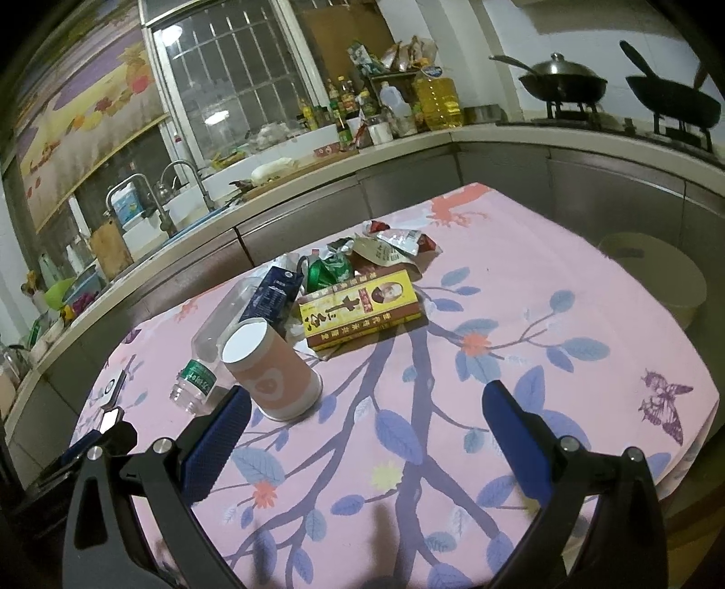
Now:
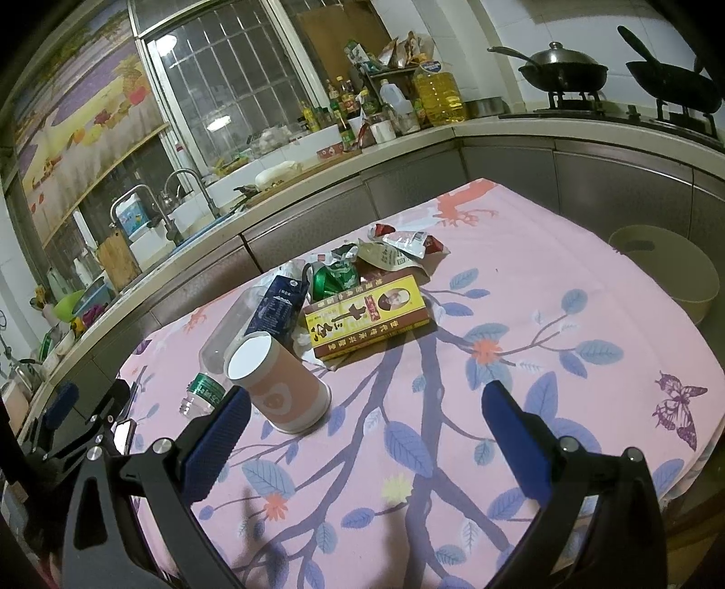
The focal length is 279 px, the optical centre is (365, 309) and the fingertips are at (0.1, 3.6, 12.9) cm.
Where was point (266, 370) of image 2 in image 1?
[260, 354]
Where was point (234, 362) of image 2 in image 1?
[228, 347]
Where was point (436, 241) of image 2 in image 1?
[429, 240]
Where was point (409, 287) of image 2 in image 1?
[402, 281]
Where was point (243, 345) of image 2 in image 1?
[238, 330]
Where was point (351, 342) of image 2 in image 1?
[344, 332]
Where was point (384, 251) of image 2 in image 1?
[379, 246]
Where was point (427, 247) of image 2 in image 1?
[420, 245]
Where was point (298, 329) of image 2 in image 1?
[291, 320]
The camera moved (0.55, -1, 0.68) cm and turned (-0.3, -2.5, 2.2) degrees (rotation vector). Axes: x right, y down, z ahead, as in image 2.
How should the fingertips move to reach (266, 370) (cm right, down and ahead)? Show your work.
Match in image 1: (260, 354)
Lens distortion: too large to triangulate
Depth: about 20.5 cm
Right of the camera: about -7.8 cm
Down from the camera: about 4.7 cm
From the fingertips = (right, down, depth) - fingertips = (-7.8, 4.7, 20.5) - (0.1, 3.6, 12.9) = (-7.9, 1.1, 7.6) cm
Between the fingers? no
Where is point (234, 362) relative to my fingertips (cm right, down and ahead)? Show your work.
Match in image 1: (228, 347)
Lens distortion: too large to triangulate
Depth: about 22.1 cm
Right of the camera: about -11.4 cm
Down from the camera: about 4.6 cm
From the fingertips = (right, down, depth) - fingertips = (-11.4, 4.6, 22.1) - (0.1, 3.6, 12.9) = (-11.5, 1.0, 9.2) cm
Between the fingers? no
